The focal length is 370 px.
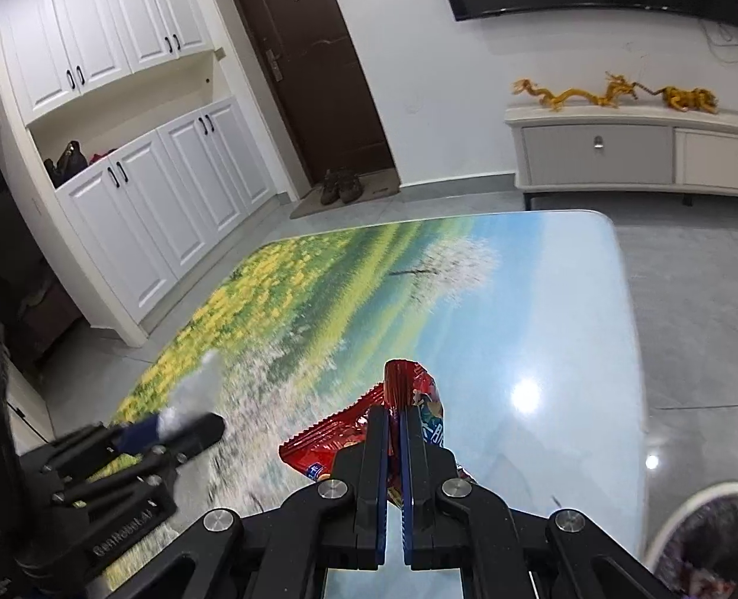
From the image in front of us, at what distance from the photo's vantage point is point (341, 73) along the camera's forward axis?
80.91 inches

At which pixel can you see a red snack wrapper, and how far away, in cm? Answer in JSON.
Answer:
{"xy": [325, 439], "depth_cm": 14.2}

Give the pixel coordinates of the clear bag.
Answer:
(194,391)

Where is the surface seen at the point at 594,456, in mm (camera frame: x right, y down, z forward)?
(138, 95, 178)

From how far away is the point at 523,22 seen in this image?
40.80 inches

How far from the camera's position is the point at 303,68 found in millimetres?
2119

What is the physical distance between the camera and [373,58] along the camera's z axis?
1.399m

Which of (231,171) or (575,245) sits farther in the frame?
(231,171)

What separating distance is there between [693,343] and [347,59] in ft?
7.605

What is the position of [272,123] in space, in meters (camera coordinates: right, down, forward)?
(-0.698, -1.255, 2.332)

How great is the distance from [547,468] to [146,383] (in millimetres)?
491

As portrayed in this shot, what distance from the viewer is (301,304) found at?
0.440 meters

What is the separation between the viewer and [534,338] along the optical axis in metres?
0.271

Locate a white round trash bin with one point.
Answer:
(721, 564)

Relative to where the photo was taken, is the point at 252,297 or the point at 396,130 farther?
the point at 396,130

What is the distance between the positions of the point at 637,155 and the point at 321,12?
200.9cm

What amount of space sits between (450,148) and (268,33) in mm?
1664

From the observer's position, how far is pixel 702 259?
0.805 m

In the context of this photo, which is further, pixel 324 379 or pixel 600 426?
pixel 324 379

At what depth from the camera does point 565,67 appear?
1.084 m
